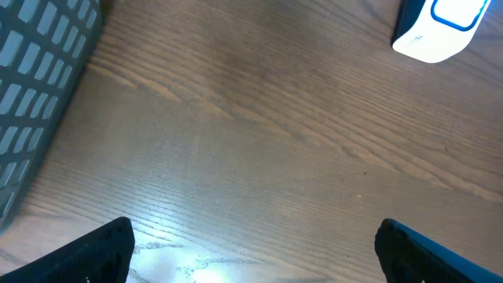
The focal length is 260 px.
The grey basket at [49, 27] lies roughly 25.0 cm from the fingertips.
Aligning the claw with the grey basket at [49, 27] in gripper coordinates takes 17.5 cm left and 6.5 cm up.
